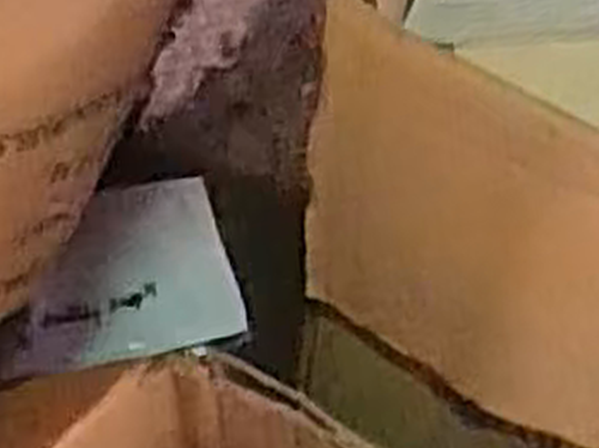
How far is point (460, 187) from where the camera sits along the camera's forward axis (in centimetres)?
47.5

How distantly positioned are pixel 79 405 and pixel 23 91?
0.148m

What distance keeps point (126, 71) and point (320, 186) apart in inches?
4.03

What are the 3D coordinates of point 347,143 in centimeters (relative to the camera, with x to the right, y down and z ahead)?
(1.9, -3.2, 50.0)

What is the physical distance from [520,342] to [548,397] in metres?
0.026

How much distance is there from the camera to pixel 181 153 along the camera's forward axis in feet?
3.206

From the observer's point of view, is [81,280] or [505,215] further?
[81,280]

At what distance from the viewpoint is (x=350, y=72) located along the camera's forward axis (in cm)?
47.1

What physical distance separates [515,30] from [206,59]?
0.471 m

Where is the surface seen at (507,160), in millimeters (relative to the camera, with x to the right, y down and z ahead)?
(73, -22, 449)

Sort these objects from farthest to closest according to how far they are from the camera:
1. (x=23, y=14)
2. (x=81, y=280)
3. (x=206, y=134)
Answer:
(x=206, y=134) > (x=81, y=280) > (x=23, y=14)

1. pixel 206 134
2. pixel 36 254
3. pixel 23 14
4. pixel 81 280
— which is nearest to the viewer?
pixel 23 14

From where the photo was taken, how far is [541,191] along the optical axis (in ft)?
1.473

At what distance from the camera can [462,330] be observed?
1.719 ft

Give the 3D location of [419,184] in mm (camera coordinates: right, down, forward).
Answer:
(46, -15, 489)

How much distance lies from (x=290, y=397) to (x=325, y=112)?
13.8 cm

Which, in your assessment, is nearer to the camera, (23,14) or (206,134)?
(23,14)

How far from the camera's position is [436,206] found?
0.491 meters

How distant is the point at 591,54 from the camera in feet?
1.794

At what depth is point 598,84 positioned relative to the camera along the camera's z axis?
53.8 cm

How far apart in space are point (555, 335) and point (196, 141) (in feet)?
1.747

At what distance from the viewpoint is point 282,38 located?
3.472 feet
